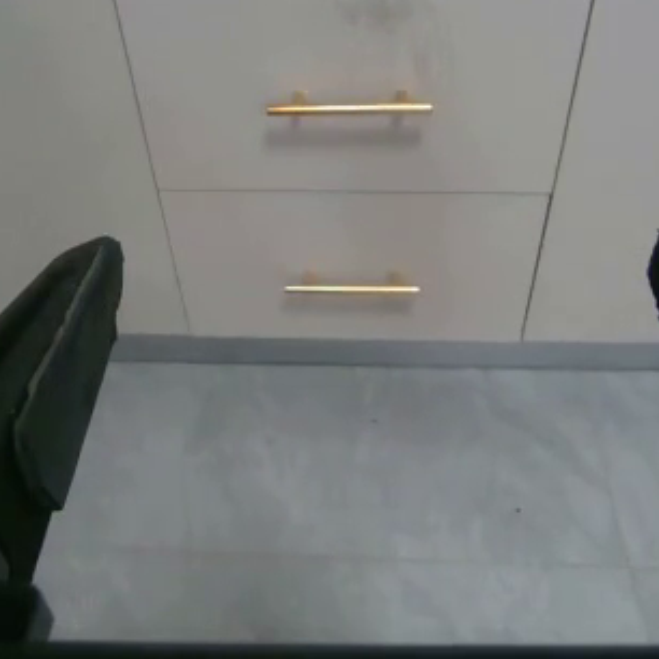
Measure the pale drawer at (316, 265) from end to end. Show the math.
Physical size ≈ 41.4 cm
Edges: (176, 264), (532, 268)
Size in the image = √((532 − 176)² + (268 − 264)²) = 356 px
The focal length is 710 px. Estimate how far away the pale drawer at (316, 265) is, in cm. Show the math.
Depth = focal length × physical size / size in the image = 710 × 41.4 / 356 = 82.6 cm
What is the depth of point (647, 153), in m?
0.706
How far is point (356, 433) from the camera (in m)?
0.901
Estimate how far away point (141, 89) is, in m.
0.673
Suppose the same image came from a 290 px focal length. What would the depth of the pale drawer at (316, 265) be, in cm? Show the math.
Depth = focal length × physical size / size in the image = 290 × 41.4 / 356 = 33.7 cm
